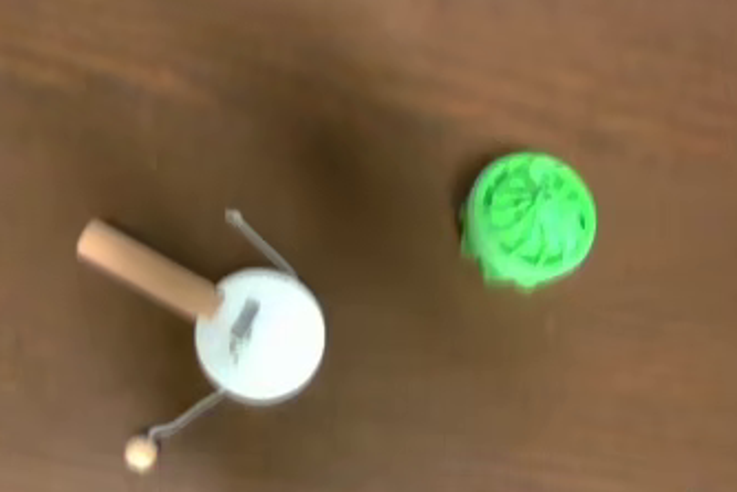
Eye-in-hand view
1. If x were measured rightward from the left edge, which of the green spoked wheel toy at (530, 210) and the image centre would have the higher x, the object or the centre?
the object
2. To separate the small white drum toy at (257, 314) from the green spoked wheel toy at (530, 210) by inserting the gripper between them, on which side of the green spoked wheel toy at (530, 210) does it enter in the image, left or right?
left
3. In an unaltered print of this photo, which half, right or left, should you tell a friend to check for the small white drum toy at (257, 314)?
left
